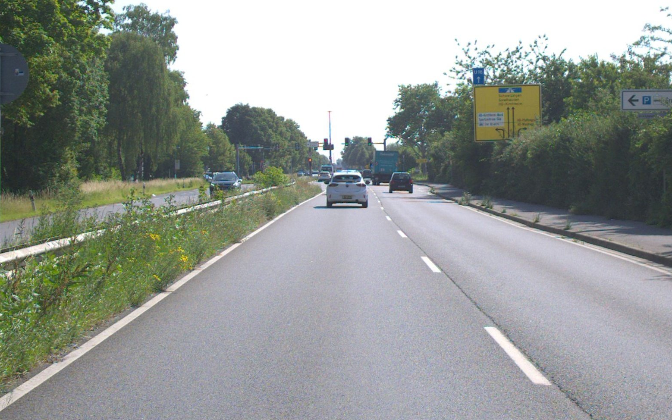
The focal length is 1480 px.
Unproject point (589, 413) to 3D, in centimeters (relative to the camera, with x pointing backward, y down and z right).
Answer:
(-977, 134, 168)

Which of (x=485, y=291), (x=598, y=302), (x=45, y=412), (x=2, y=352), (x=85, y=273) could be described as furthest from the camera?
(x=485, y=291)

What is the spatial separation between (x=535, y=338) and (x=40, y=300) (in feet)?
15.3

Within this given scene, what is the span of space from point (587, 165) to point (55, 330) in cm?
4174

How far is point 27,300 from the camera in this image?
38.7 feet

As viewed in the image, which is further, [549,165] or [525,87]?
[525,87]

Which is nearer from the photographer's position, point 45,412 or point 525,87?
point 45,412

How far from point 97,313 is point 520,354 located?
164 inches

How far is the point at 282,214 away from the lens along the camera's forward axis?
4576 cm

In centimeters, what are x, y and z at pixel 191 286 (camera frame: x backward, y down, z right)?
(-1953, 101, -190)

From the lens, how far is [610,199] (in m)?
47.5

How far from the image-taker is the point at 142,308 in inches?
656

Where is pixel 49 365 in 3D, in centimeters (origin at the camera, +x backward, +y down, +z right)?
(-1172, 122, -226)

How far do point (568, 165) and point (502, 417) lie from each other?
4714 cm

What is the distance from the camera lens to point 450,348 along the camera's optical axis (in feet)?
43.3

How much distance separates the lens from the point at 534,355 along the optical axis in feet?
41.6

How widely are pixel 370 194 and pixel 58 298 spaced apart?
4649 cm

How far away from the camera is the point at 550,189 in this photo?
60.2m

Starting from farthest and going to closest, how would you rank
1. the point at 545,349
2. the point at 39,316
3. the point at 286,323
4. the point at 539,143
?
the point at 539,143 > the point at 286,323 > the point at 545,349 > the point at 39,316

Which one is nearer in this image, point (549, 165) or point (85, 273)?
point (85, 273)

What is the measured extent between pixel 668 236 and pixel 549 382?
22.1 meters

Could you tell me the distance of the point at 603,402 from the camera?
1005 cm

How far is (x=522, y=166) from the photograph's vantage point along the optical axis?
73.5m
